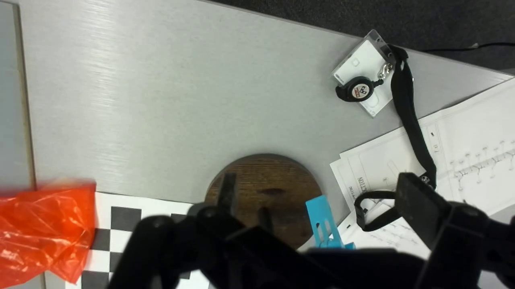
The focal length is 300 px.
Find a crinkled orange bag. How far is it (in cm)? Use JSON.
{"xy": [50, 233], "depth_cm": 39.1}
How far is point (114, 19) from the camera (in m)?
0.327
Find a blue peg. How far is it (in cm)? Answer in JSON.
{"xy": [322, 212], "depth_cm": 29.0}
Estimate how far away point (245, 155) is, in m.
0.392
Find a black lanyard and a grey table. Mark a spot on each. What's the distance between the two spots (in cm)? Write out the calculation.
Black lanyard: pixel (404, 92), depth ≈ 34.7 cm
Grey table: pixel (160, 100), depth ≈ 35.6 cm
Offset in the image plane ≈ 28.9 cm
Depth offset = 35.6 - 34.7 = 0.9 cm
Distance = √(offset in the image plane² + depth offset²) = √(28.9² + 0.9²) = 28.9 cm
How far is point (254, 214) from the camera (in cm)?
41.2
